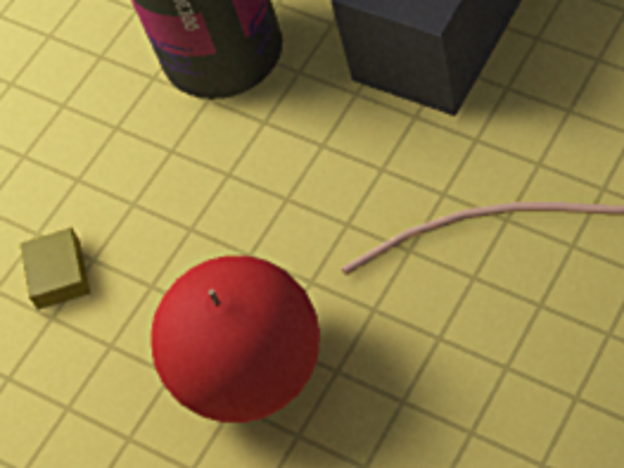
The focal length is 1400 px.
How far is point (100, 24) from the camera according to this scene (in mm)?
757

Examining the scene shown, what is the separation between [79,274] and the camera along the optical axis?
66.5 cm

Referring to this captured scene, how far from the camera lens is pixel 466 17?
2.134 ft

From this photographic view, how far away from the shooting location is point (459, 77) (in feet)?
2.198

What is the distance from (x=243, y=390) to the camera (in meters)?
0.579

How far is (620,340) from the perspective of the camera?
61.0 cm
